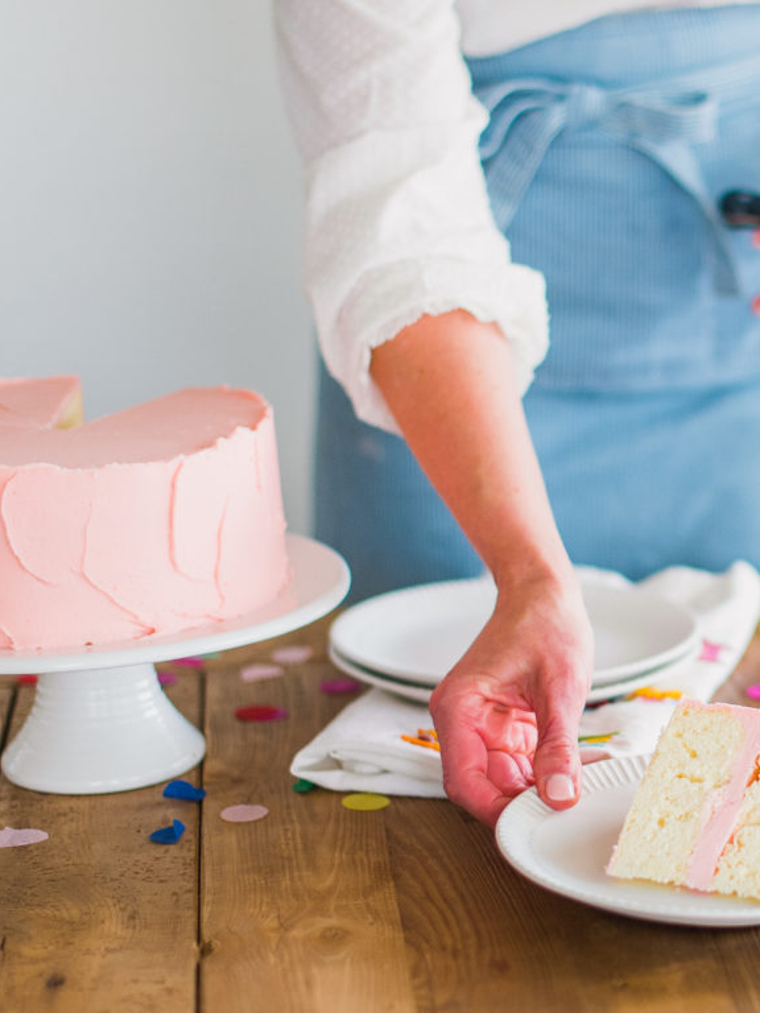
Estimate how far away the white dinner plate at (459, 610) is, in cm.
111.9
